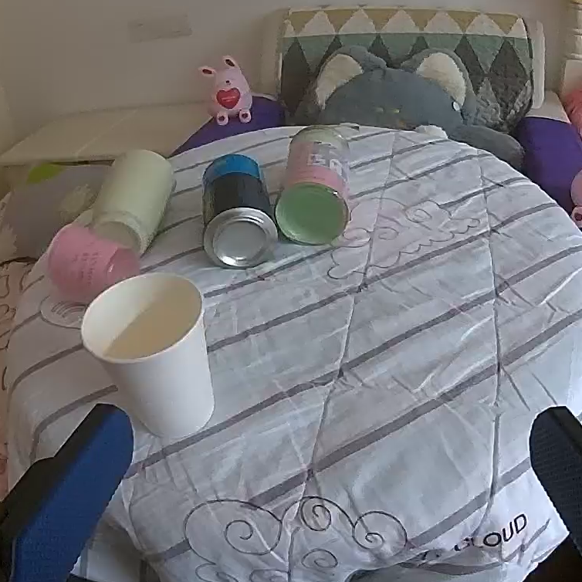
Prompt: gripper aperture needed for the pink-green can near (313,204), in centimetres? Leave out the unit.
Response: 6

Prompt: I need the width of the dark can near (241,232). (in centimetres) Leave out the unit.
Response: 6

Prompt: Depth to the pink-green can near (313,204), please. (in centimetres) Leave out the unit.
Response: 42

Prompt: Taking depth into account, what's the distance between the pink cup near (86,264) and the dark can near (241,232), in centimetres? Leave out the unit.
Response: 13

